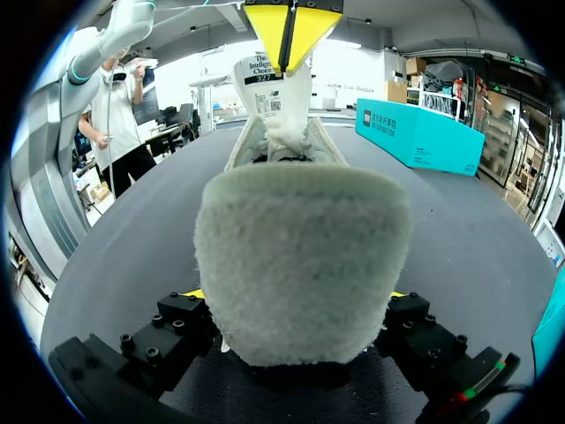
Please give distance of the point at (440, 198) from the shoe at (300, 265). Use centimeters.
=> 32 centimetres
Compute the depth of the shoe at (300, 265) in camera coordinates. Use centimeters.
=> 5 centimetres
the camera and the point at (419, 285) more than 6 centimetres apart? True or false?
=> true
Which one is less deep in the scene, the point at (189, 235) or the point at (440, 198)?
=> the point at (189, 235)
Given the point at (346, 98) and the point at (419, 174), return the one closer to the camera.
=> the point at (419, 174)
